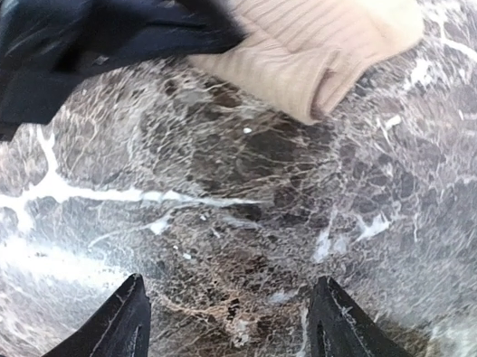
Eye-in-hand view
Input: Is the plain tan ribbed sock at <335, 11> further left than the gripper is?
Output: nope
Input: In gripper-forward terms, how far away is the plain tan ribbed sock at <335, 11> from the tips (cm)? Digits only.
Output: 10.2
